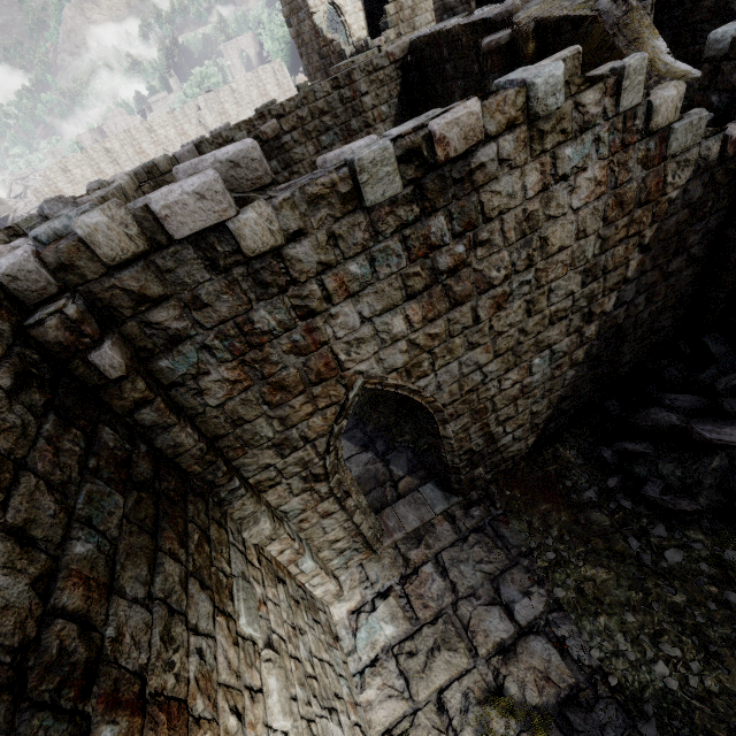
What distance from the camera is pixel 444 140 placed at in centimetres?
353

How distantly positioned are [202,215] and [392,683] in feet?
23.2

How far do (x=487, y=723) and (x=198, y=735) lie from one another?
15.2ft

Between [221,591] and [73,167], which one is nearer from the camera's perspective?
[221,591]

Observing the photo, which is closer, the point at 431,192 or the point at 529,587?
the point at 431,192

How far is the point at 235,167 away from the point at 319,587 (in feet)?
21.1

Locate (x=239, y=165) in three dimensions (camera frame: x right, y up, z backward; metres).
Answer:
(-1.20, 1.90, -3.45)

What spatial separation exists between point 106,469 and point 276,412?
6.10 ft

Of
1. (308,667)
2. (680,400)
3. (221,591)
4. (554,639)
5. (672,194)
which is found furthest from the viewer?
(680,400)

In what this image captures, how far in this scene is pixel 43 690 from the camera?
5.90 feet

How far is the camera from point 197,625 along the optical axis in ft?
10.1

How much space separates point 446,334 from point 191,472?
11.6 feet

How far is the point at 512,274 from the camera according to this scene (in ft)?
15.7

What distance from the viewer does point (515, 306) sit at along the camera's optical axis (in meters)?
5.15

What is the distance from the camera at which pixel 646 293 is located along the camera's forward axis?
6203 millimetres

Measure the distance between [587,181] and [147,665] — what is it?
20.6 feet

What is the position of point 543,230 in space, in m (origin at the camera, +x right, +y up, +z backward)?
(2.20, 1.73, -4.62)

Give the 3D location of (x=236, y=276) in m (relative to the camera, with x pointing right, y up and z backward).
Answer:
(-1.26, 0.88, -3.53)

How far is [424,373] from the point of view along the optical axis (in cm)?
518

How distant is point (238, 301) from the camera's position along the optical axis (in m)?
3.65

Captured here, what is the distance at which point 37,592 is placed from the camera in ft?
6.55

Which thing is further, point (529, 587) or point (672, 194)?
point (529, 587)

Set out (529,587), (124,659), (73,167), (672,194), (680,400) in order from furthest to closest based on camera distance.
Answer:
(73,167) > (680,400) > (529,587) > (672,194) > (124,659)
